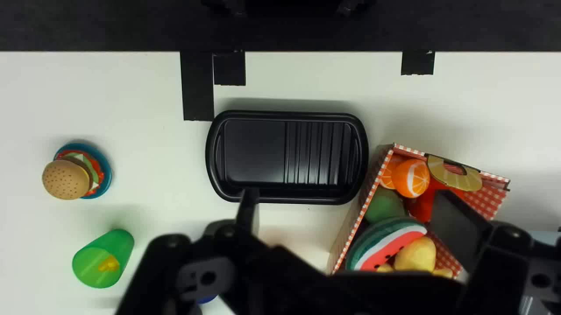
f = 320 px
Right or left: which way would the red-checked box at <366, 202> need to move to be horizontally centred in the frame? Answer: left
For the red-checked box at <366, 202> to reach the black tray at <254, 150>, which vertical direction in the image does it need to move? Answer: up
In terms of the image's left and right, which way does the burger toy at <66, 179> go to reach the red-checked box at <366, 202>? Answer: right
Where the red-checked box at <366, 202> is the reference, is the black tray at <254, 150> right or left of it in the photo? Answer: left
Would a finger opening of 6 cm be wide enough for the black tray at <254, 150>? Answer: no
